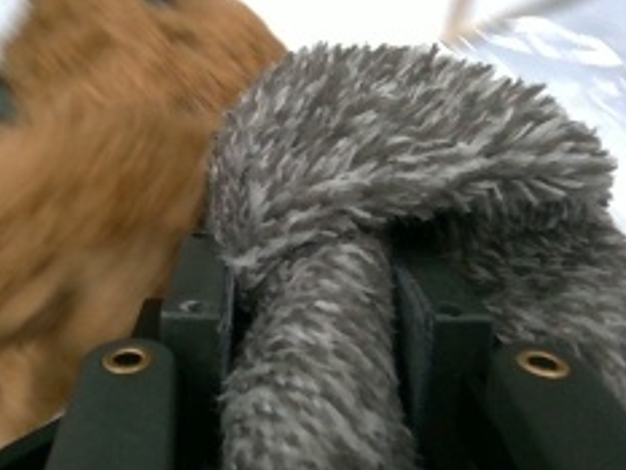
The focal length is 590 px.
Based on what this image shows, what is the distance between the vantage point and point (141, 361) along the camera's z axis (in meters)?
0.068

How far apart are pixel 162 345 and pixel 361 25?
0.304m

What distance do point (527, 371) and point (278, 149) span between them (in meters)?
0.046

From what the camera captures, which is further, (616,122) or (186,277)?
(616,122)

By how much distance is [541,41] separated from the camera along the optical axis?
32.7 cm

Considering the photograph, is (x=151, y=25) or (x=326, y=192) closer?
(x=326, y=192)

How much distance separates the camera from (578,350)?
0.304 ft

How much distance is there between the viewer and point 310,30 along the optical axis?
13.35 inches

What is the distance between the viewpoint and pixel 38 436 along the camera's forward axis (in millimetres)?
66

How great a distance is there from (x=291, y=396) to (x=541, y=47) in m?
0.306

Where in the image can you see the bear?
(73, 194)

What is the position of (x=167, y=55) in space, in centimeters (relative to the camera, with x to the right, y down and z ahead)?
(-4.5, -5.6, 17.6)

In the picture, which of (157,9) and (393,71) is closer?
(393,71)

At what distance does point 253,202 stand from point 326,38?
271mm

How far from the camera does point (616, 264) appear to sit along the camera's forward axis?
0.098m

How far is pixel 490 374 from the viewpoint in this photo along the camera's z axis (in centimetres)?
7.1

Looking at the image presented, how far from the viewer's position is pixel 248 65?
18.3cm

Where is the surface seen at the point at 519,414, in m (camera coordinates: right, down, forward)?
(0.021, 0.018, 0.063)
